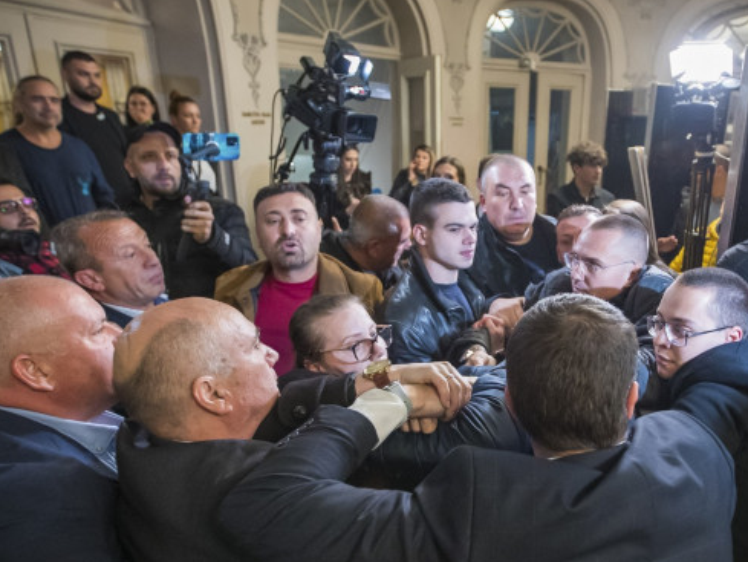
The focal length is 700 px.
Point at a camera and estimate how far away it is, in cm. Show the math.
Pixel: (329, 115)
Opposite edges: (318, 215), (341, 37)
Size in the image = sqrt((341 - 318)^2 + (215 - 37)^2) = 179 px
Physical size: about 77.5 cm
Distance from the camera = focal length * physical size / size in the image = 700 * 77.5 / 179 = 303.1 cm
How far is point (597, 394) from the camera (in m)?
1.120
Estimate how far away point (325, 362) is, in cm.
170.0
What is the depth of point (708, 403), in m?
1.444
